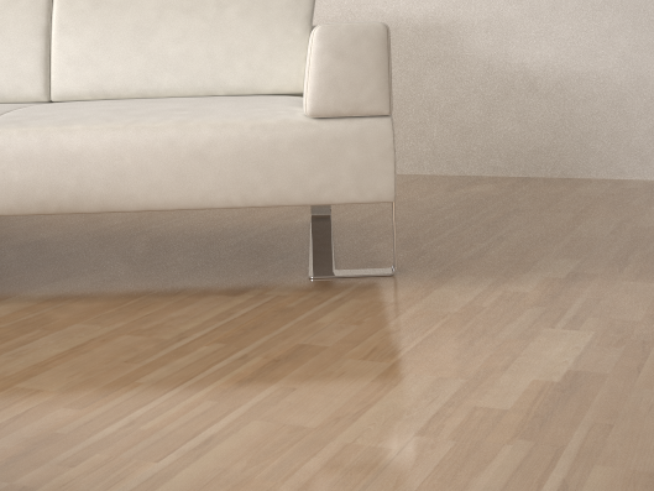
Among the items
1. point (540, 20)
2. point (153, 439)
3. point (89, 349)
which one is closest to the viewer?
point (153, 439)

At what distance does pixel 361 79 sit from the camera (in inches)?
90.3

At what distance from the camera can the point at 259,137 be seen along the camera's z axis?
2.32 metres

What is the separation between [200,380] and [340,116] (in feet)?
2.42

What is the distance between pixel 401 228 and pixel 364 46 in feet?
2.98

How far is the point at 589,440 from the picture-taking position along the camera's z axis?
5.01 ft

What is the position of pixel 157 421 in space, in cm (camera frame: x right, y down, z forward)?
(-25, 25, 166)

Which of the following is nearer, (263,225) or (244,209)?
(263,225)

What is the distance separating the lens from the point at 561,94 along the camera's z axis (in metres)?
3.91

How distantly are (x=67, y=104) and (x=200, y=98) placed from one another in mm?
332

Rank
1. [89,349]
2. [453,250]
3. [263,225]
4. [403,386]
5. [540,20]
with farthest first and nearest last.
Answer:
[540,20]
[263,225]
[453,250]
[89,349]
[403,386]

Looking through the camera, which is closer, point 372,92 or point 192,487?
point 192,487

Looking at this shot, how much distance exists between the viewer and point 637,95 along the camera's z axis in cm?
379

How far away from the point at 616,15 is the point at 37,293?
2.30m

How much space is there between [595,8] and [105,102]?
6.31ft

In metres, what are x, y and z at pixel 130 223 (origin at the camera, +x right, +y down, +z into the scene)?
(-0.60, -0.07, 3.34)

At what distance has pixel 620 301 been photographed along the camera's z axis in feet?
7.32

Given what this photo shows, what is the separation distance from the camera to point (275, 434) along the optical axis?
159 centimetres

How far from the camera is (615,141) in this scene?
12.7 feet

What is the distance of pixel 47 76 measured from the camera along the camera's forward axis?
9.49ft

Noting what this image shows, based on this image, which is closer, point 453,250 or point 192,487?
point 192,487

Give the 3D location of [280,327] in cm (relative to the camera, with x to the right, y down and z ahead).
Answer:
(-9, 15, 214)

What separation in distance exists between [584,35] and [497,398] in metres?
2.43
